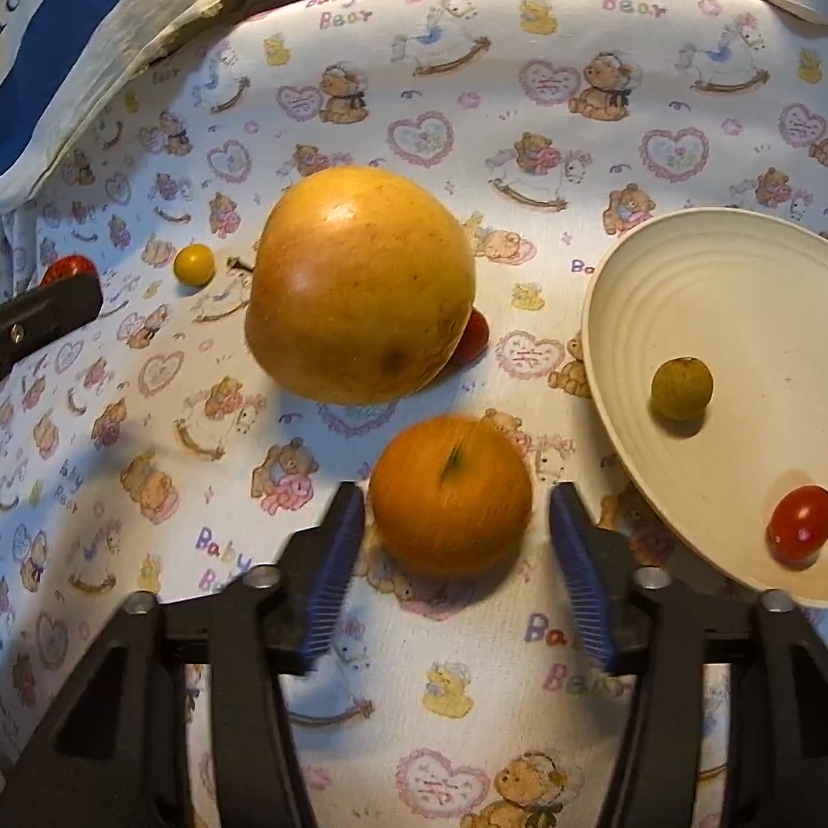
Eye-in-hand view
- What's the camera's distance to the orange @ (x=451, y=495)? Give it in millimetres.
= 108
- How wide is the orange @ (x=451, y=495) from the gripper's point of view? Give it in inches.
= 1.7
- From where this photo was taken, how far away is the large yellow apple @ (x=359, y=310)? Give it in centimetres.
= 12.1
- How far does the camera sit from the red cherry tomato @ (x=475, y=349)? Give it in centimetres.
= 18.3
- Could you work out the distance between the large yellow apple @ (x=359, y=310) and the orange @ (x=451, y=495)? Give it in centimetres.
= 5.6
